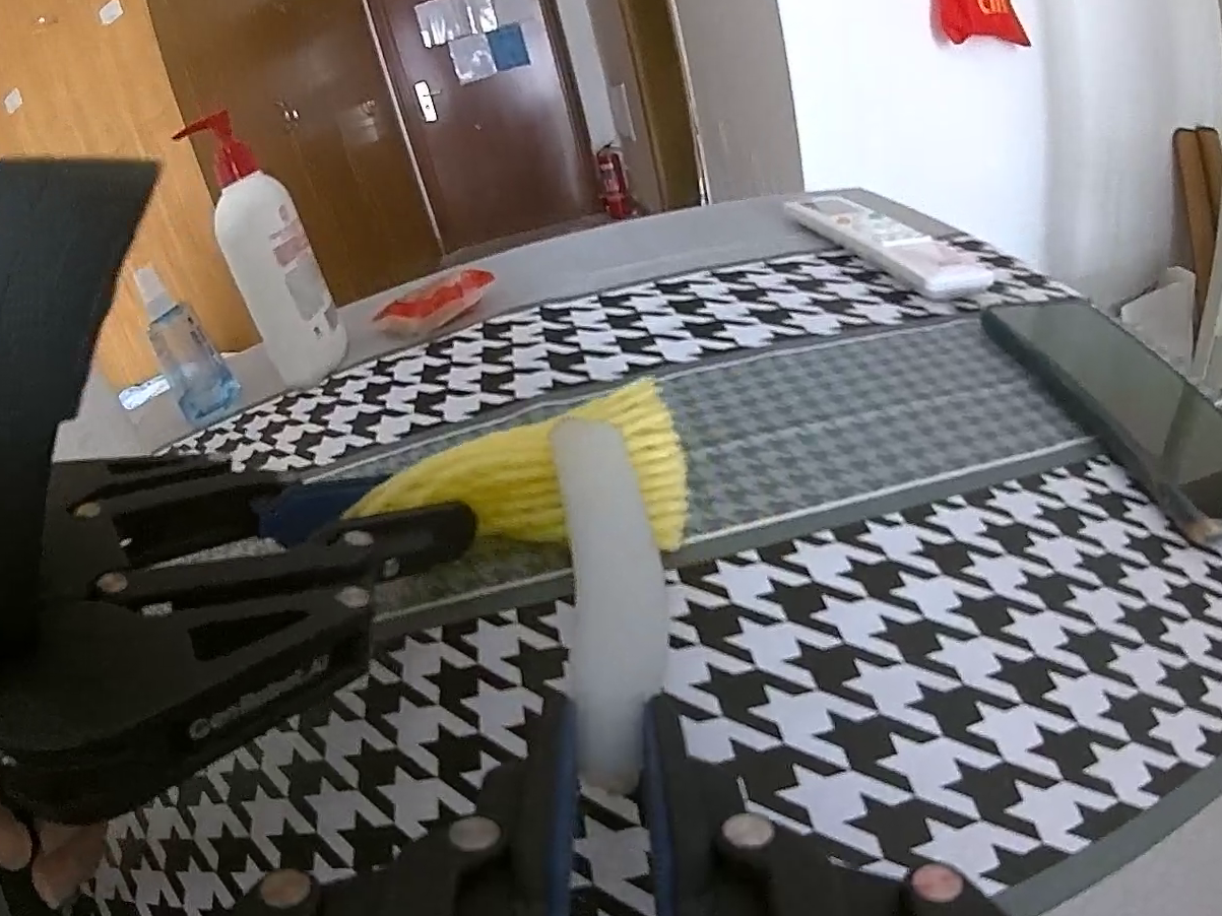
breadth of the white foam tube = 0.8in
measured depth of the white remote = 10.6in
